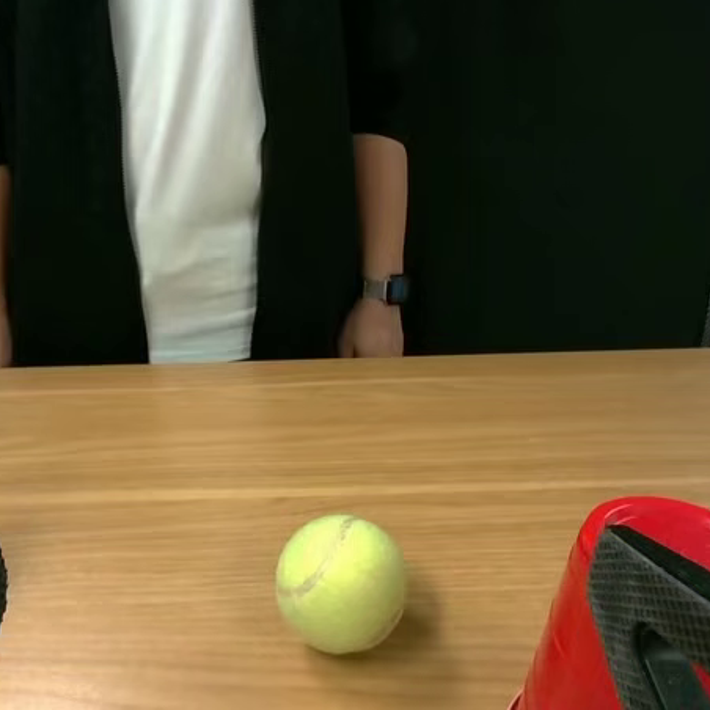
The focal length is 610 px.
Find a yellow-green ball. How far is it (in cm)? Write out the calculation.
Location: (341, 585)
Edge pixels: (341, 514), (341, 654)
Size in the image = 654 - 514 = 140 px
Actual size ≈ 6.3 cm
Distance from the camera = focal length · actual size / size in the image = 610 · 6.3 / 140 = 27.4 cm
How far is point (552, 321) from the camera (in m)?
0.94
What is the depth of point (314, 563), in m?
0.29
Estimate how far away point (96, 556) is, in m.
0.38
